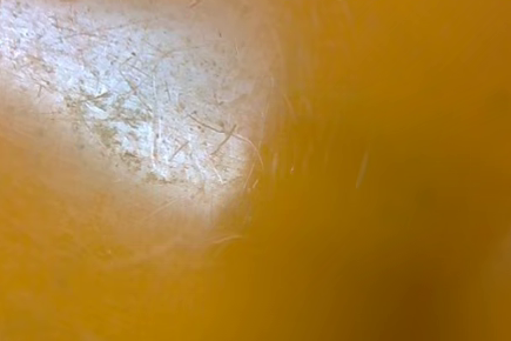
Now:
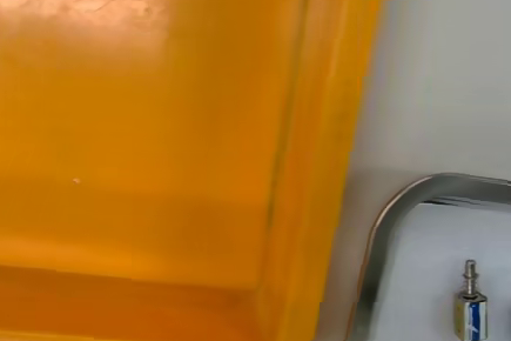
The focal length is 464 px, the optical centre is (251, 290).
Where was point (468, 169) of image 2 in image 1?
out of view
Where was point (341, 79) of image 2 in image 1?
out of view
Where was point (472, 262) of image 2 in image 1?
out of view
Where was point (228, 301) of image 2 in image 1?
out of view
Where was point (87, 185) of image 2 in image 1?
out of view
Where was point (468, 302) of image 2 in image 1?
out of view
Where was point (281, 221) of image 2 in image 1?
out of view
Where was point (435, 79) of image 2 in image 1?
out of view
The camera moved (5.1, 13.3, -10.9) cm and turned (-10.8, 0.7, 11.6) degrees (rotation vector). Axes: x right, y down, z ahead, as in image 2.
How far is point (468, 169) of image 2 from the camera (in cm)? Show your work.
Same point in image 1: out of view, so can't triangulate
Depth ≈ 26.7 cm
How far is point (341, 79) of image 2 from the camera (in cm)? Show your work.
Same point in image 1: out of view, so can't triangulate
Depth ≈ 18.2 cm
